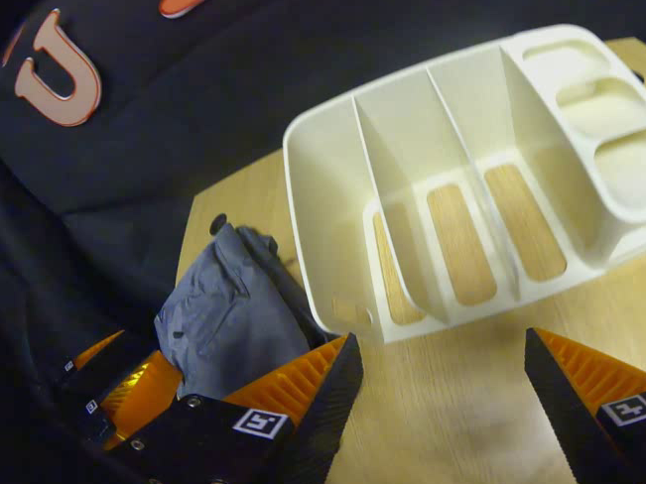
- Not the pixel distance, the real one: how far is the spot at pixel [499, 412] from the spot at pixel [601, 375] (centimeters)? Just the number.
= 26.6
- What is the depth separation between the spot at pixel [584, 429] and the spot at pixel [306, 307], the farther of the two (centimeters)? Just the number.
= 40.4
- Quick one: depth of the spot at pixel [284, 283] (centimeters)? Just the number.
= 48.9
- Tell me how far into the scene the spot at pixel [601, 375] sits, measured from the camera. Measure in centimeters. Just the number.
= 6.9
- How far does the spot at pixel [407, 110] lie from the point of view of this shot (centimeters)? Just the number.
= 30.8
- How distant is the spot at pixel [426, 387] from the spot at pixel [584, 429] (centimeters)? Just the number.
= 30.8
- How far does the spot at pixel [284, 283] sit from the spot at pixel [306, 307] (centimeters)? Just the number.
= 5.9
